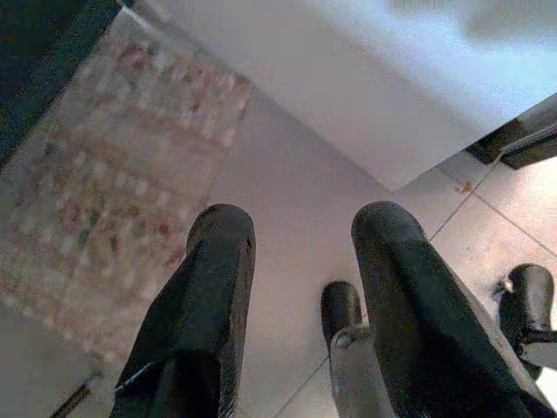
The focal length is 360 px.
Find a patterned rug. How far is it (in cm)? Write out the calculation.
Location: (113, 174)
Edges: (32, 316), (191, 52)
Size in pixels = √((191 − 32)² + (316 − 52)²) = 308 px
Actual size ≈ 61.7 cm
Distance from the camera = focal length × actual size ÷ size in pixels = 360 × 61.7 ÷ 308 = 72.1 cm
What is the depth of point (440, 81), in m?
0.213
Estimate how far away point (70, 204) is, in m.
0.711
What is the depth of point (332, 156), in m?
0.637
